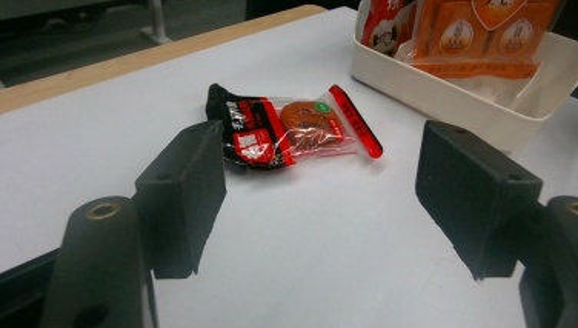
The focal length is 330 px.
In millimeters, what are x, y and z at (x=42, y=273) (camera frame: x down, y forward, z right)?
(20, 64, -46)

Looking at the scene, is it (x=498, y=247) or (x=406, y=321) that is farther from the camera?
(x=406, y=321)

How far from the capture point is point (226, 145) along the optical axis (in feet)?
0.967

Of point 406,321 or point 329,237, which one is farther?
point 329,237

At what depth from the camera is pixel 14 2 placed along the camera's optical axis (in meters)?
1.309

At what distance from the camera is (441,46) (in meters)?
0.352

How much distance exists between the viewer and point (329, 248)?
24.4 cm

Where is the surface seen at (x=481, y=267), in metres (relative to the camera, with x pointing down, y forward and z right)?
(0.025, 0.079, 0.046)

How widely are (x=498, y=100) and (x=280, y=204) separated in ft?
1.061

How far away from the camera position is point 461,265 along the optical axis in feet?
0.802

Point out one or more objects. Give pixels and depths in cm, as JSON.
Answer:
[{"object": "packet", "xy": [289, 130], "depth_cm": 30.7}, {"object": "tub", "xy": [468, 108], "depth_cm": 33.5}, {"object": "bag", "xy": [475, 17], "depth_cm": 33.8}]

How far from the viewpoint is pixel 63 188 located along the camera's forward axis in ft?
0.845

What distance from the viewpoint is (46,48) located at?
162.1cm

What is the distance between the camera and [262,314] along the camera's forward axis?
20.5cm

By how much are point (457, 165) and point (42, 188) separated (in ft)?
0.937

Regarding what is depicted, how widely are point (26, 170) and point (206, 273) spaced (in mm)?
172

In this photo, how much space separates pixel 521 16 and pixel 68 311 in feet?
1.435
